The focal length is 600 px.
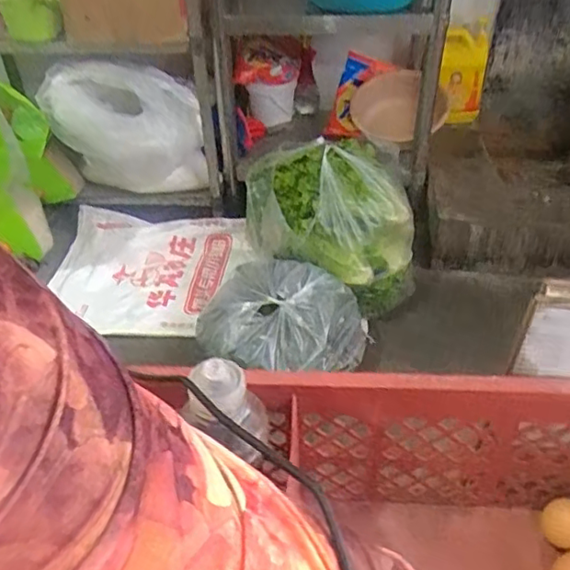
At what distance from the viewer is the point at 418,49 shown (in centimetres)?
158.2

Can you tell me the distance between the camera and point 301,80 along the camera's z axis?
188.2cm

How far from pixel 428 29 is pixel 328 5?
10.30 inches

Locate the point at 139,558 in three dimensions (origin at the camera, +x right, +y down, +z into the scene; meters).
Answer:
(-0.051, 0.096, 0.211)

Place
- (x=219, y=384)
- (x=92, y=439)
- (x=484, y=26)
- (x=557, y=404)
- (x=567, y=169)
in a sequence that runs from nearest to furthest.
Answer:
(x=92, y=439)
(x=219, y=384)
(x=557, y=404)
(x=484, y=26)
(x=567, y=169)

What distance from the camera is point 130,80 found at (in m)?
1.475

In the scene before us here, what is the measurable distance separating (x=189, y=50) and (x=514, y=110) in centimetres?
108.6

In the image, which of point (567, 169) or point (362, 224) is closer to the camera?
point (362, 224)

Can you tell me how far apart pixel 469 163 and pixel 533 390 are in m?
1.399

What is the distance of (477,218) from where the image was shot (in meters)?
1.625

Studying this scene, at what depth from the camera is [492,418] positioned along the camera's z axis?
487 mm

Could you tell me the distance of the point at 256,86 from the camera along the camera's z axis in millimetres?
1723

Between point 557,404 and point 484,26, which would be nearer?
point 557,404

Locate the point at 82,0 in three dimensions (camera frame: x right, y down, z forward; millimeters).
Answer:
(-464, -652, 1378)

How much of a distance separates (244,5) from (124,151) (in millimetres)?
503

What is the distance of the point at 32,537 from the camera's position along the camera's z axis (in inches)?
7.59

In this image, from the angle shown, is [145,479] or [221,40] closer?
[145,479]

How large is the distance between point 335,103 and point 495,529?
152.6 centimetres

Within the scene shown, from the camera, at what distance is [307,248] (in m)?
1.409

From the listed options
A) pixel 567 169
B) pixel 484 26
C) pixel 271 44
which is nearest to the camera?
pixel 484 26

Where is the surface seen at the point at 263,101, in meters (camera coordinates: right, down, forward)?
(-0.062, -0.529, 1.735)

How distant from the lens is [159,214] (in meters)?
1.809

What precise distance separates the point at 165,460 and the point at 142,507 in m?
0.020
